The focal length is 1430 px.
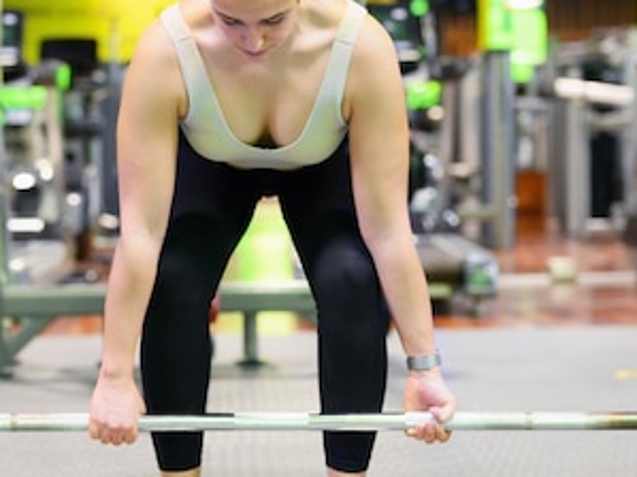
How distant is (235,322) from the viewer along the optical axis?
5.46 meters

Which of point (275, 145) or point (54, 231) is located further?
point (54, 231)

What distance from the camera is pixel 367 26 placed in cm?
204

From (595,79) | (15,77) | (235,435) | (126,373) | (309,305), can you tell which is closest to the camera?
(126,373)

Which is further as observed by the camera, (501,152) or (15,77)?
(501,152)

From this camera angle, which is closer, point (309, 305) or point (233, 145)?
point (233, 145)

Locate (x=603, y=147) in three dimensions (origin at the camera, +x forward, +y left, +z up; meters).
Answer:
(11.50, -2.28, 0.72)

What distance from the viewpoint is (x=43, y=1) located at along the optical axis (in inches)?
645

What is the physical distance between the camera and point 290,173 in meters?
2.17

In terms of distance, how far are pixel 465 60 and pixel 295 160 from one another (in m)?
5.51

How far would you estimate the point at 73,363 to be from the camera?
4369 mm

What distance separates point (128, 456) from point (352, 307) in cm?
102

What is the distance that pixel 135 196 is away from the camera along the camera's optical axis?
201 cm

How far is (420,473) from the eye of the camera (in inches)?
111

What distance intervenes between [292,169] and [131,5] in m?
14.7

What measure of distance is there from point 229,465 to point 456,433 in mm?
609

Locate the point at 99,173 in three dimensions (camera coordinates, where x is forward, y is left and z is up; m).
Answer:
(8.46, 1.31, 0.39)

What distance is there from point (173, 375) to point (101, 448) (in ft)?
3.12

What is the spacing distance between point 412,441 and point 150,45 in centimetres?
140

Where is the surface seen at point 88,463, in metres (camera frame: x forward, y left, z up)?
(2.89, 0.47, -0.46)

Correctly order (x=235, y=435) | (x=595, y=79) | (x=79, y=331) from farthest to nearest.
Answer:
(x=595, y=79) > (x=79, y=331) > (x=235, y=435)

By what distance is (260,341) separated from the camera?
483cm

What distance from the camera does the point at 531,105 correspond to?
10.3 m
